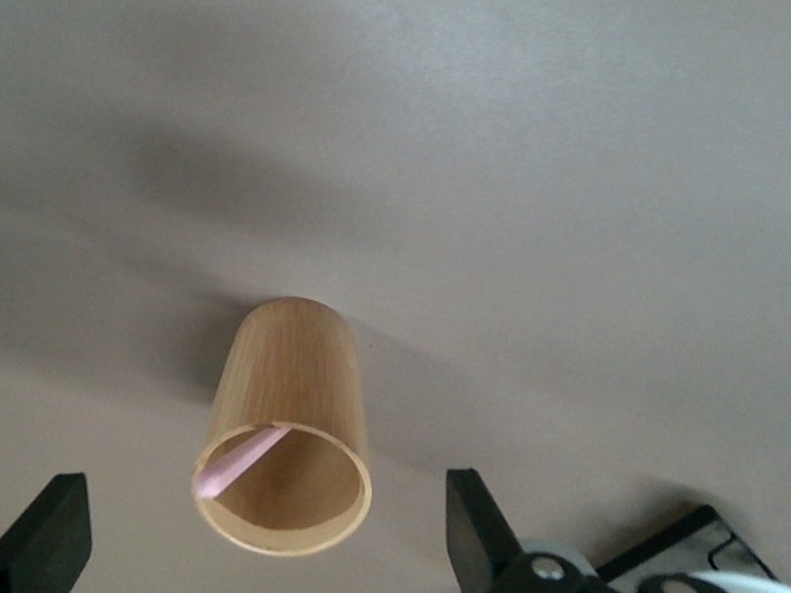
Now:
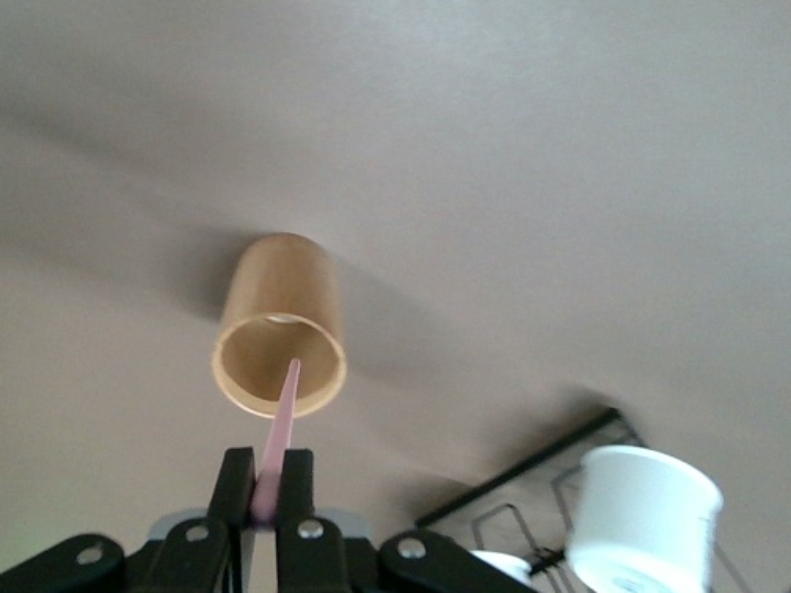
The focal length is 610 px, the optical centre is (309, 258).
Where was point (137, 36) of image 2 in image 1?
[79, 90]
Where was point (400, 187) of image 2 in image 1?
[418, 251]
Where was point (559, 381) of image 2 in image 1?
[635, 475]
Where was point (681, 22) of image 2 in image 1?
[771, 20]
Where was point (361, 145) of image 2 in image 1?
[365, 203]
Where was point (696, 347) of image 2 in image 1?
out of view
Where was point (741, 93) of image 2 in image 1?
out of view
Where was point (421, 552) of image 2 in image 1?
on the gripper
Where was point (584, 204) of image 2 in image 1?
[654, 258]
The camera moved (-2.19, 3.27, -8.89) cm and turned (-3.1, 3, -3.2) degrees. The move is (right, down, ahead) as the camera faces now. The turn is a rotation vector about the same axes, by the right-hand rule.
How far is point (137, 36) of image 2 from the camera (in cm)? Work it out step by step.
Same point in image 1: (79, 90)
Lens distortion: small
Corrected for the turn = (79, 90) rotated by (3.1, -3, 3.2) degrees = (49, 36)
Disparity in x = 49 − 137 = -88 px
Pixels from centre = 49 − 309 = -260 px
Depth = (focal length × move right − pixels from centre × move ahead) ÷ disparity = (610 × (-2.19) − (-260) × (-8.89)) ÷ (-88) = (-1335.9 − 2311.4) ÷ (-88) = -3647.3 ÷ (-88) = 41.4 cm
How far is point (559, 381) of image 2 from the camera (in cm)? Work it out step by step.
Same point in image 1: (635, 475)
Lens distortion: small
Corrected for the turn = (635, 475) rotated by (3.1, -3, 3.2) degrees = (579, 450)
Disparity in y = 450 − 381 = 69 px
Pixels from centre = 450 − 258 = 192 px
Depth = (focal length × move down − pixels from centre × move ahead) ÷ disparity = (610 × 3.27 − 192 × (-8.89)) ÷ 69 = (1994.7 − (-1706.88)) ÷ 69 = 3701.58 ÷ 69 = 53.6 cm
